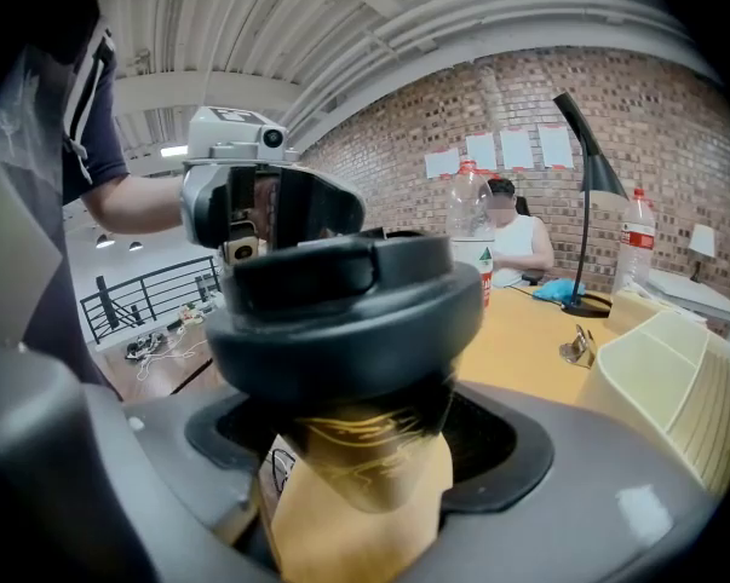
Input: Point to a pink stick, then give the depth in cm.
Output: No pink stick visible
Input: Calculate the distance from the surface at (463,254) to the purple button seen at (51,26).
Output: Not in view
Input: Find the travel cup and give the pixel.
Output: (368,457)
